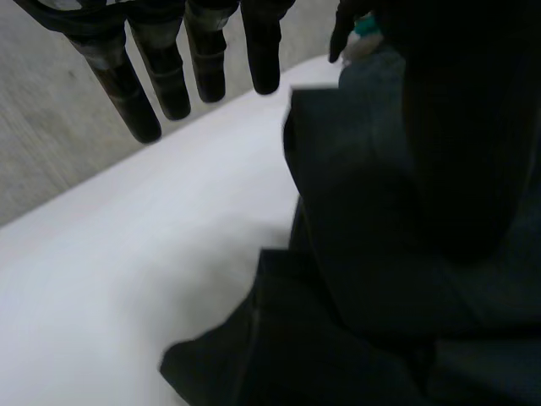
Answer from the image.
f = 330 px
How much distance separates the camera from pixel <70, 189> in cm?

approx. 53.5 centimetres

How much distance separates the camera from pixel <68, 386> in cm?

approx. 18.6 centimetres

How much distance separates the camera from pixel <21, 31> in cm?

approx. 46.0 centimetres

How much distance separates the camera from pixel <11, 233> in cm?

approx. 44.4 centimetres

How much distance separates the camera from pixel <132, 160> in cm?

approx. 56.0 centimetres

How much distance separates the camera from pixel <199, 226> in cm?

approx. 29.2 centimetres

